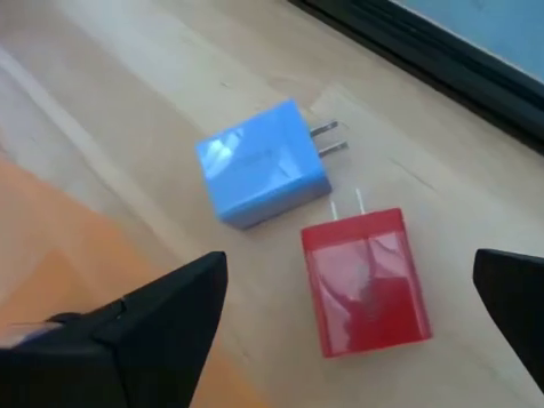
Prompt: For the red plug block near x=365, y=280 to have a larger x coordinate than the blue plug block near x=262, y=164, which way must the x-axis increase across the image: right or left?
Response: right

Prompt: Which way should the wrist shift in the image, left or right, to go from hovering above the blue plug block near x=262, y=164 to hovering above the red plug block near x=365, y=280?
Response: right

Prompt: Discarding the one that sits lower in the picture, which of the red plug block near x=365, y=280 or the blue plug block near x=262, y=164 is kept?
Response: the blue plug block

